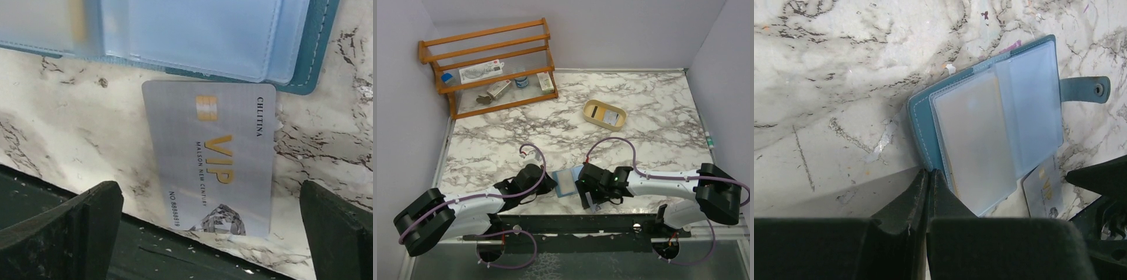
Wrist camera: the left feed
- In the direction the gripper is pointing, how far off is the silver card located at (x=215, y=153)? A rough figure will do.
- About 12 mm
